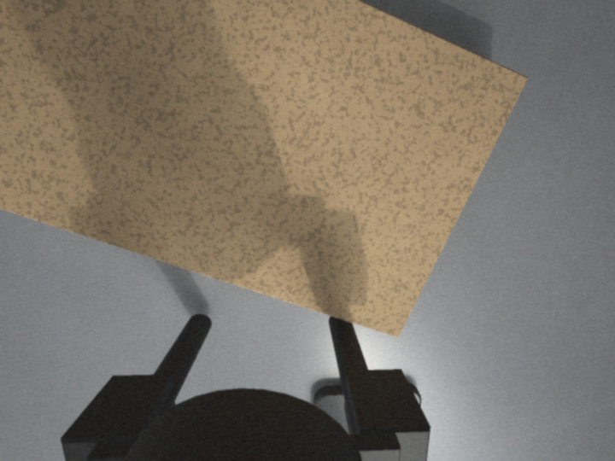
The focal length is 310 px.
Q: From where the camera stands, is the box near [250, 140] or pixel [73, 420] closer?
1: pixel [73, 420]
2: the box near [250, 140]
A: 2
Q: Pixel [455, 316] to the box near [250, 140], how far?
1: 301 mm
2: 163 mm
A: 2
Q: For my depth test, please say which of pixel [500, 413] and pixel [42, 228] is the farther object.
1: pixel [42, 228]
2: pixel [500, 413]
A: 2
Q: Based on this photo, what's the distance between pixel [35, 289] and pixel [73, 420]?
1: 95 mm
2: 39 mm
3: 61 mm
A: 1
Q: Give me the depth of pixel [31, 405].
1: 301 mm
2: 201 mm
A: 2
